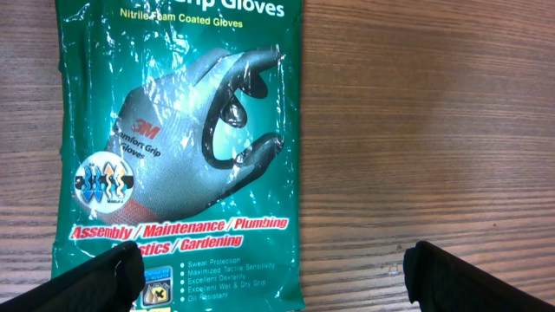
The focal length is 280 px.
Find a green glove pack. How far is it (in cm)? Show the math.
Position in the image: (179, 68)
Endpoints: (62, 156), (298, 156)
Size in pixels = 298 − 62 = 236 px
Real size ≈ 12.9 cm
Distance = focal length × real size ÷ size in pixels = 280 × 12.9 ÷ 236 = 15.3 cm
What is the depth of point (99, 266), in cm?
7.4
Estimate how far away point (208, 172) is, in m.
0.16
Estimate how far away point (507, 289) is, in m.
0.06
